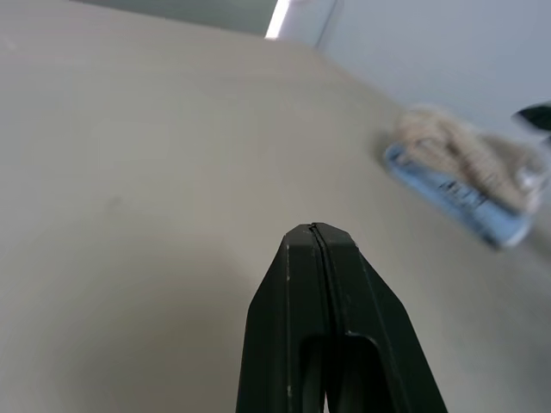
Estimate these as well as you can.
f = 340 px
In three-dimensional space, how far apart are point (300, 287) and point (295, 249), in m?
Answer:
0.011 m.
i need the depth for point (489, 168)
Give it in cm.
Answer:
37.9 cm.
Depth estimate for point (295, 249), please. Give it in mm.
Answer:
74 mm.
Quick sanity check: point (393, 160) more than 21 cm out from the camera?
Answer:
Yes.
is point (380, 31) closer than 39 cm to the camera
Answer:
No.
